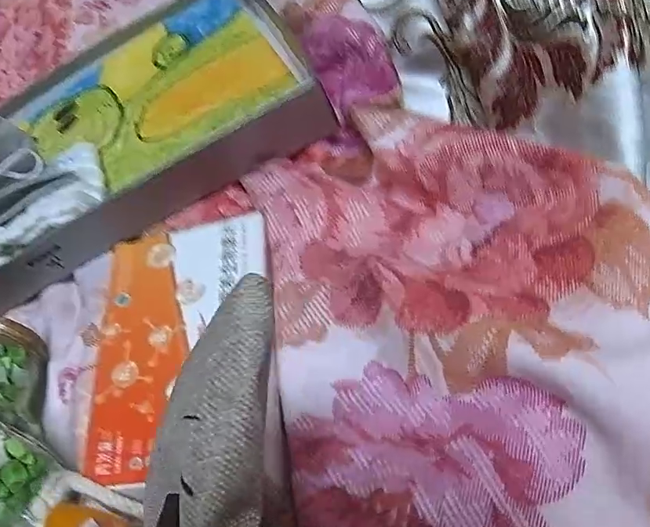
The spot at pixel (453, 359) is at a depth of 0.199 m.
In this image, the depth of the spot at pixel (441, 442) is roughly 0.190 m.
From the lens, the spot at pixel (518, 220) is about 0.232 m away.
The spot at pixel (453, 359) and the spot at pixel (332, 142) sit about 0.162 m from each other.
